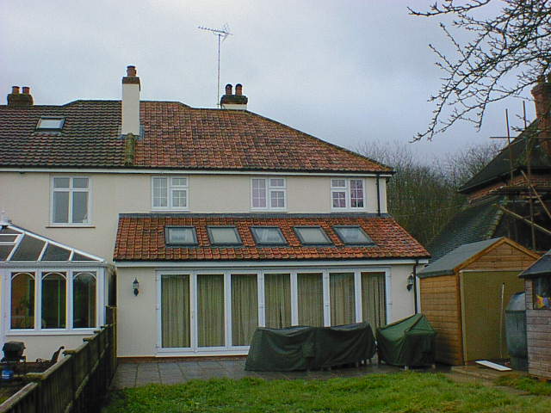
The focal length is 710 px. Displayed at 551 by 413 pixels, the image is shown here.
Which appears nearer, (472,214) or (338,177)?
(338,177)

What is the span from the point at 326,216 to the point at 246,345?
5.52m

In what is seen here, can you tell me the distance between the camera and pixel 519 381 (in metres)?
12.9

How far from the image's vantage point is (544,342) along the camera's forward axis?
42.5 ft

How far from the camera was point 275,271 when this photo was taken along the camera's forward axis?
21172 millimetres

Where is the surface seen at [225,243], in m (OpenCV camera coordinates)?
(-1.49, 1.12, 21.23)

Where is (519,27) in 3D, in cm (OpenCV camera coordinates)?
(239, -175, 694)

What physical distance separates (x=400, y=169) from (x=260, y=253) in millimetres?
26517

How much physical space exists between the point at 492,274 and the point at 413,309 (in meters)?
5.38

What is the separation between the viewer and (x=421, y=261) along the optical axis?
21719 millimetres

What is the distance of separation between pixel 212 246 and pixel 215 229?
1.29 m

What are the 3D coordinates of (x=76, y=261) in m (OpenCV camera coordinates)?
(-5.47, 1.53, 19.44)

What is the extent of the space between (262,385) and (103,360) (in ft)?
10.6

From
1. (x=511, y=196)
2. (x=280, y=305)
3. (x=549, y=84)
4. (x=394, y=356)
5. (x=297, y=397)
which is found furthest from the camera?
(x=511, y=196)

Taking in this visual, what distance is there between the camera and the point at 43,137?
24047 mm

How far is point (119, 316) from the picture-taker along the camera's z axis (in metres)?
20.0

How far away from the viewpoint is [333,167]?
24.4 metres

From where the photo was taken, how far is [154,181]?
75.7 ft

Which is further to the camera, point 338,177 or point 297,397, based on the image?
point 338,177

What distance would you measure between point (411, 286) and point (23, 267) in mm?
11310

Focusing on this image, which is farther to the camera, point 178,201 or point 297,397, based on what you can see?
point 178,201

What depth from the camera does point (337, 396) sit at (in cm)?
1262

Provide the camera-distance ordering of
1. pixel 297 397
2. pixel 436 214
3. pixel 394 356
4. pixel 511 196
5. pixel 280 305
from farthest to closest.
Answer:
pixel 436 214 → pixel 511 196 → pixel 280 305 → pixel 394 356 → pixel 297 397
